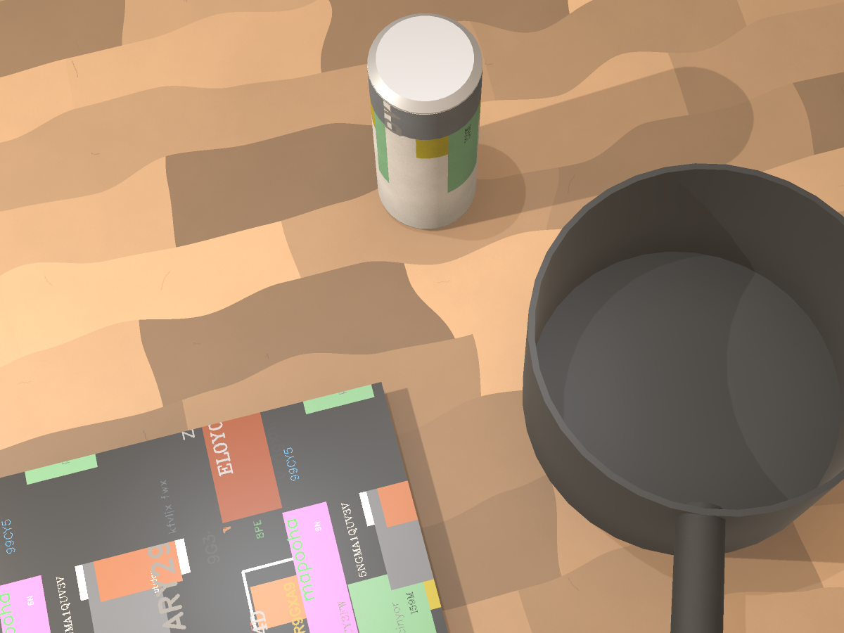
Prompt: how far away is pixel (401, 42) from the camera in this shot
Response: Approx. 0.663 metres.

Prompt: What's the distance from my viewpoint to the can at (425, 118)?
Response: Approx. 0.658 metres.

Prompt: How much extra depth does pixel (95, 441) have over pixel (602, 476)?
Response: Approx. 0.101 metres.

